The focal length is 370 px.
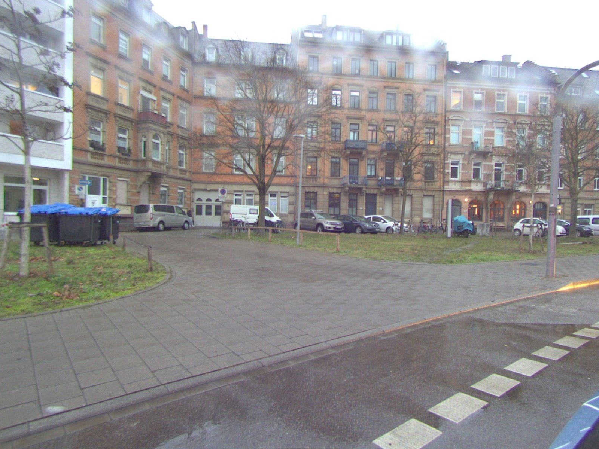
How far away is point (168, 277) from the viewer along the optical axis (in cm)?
799

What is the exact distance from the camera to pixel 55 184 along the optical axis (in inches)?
971

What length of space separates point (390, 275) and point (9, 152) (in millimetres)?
23073

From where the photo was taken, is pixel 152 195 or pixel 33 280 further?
pixel 152 195

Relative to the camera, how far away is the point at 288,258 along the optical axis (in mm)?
11500

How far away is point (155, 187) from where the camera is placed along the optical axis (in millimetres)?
31673

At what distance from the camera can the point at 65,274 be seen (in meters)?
7.37

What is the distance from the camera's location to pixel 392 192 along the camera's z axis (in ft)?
129

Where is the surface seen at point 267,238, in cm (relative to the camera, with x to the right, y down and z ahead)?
(-160, 68, 1887)

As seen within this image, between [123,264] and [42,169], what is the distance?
19.6 m

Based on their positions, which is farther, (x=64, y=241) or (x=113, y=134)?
(x=113, y=134)

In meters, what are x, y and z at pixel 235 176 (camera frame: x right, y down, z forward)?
(-6.46, -4.69, 37.24)

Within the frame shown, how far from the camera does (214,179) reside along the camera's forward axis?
37016mm

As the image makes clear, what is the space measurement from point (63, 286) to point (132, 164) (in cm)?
2509

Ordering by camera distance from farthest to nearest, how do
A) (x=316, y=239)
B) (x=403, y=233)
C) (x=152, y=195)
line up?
(x=152, y=195) > (x=403, y=233) > (x=316, y=239)

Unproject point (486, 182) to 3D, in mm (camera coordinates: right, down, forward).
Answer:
(20375, -4462, 40486)

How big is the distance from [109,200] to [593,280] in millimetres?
28419

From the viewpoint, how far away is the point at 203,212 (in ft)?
122

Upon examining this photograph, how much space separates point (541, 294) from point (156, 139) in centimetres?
2945

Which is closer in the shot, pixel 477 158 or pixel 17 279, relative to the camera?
pixel 17 279

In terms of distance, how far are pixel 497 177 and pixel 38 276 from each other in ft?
142

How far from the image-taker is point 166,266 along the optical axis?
31.5ft

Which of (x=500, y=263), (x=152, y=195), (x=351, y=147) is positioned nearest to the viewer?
(x=500, y=263)
